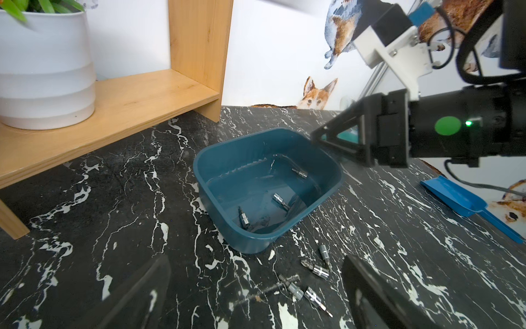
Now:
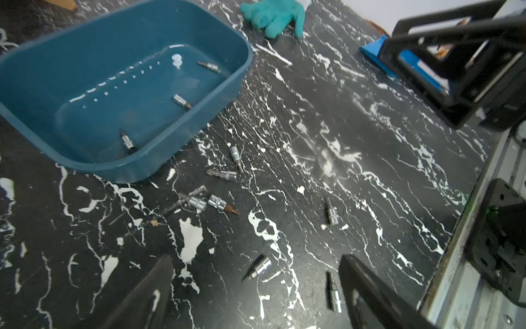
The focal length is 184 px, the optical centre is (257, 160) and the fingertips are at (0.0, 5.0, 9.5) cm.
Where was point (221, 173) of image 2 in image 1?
[315, 268]
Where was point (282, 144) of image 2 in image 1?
[363, 254]
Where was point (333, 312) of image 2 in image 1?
out of view
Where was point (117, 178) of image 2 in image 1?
[236, 246]
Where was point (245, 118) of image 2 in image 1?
[328, 221]
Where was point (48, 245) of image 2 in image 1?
[181, 289]
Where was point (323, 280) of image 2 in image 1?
out of view
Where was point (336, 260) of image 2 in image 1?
out of view
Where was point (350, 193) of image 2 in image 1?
out of view
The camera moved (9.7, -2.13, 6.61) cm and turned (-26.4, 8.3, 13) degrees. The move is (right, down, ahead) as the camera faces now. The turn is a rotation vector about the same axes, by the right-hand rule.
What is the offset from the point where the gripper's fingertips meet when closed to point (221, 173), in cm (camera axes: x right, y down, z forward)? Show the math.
In image 1: (315, 268)
Lens distortion: small
With the camera's turn undone = (315, 268) rotated by (26.4, -8.3, -13) degrees = (292, 162)
Disparity in x = 292 - 221 = 71 px
Pixels from centre = 292 - 257 = 35 px
Depth = (focal length * move right - pixels from centre * move ahead) / disparity = (184 * 9.7 - 35 * 6.61) / 71 = (1784.8 - 231.35) / 71 = 1553.45 / 71 = 21.9 cm
Right of the camera ~ -4.2 cm
Down from the camera ~ 1.4 cm
From the fingertips = (right, down, depth) - fingertips = (-4.2, 1.4, 21.9) - (0.0, 5.0, 9.5) = (-4.2, -3.6, 12.4) cm
Between the fingers? no
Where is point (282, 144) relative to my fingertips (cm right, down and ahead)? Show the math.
In image 1: (363, 254)
Lens distortion: small
With the camera's turn undone = (363, 254) rotated by (26.4, -8.3, -13) degrees = (329, 141)
Disparity in x = 329 - 282 = 47 px
Pixels from centre = 329 - 257 = 72 px
Depth = (focal length * move right - pixels from centre * move ahead) / disparity = (184 * 9.7 - 72 * 6.61) / 47 = (1784.8 - 475.92) / 47 = 1308.88 / 47 = 27.8 cm
Right of the camera = (x - centre x) * depth / focal length = (282 - 257) * 27.8 / 184 = 3.8 cm
Down from the camera = (y - centre y) * depth / focal length = (144 - 160) * 27.8 / 184 = -2.4 cm
From the fingertips = (right, down, depth) - fingertips = (3.8, -2.4, 27.8) - (0.0, 5.0, 9.5) = (3.8, -7.4, 18.3) cm
Between the fingers? no
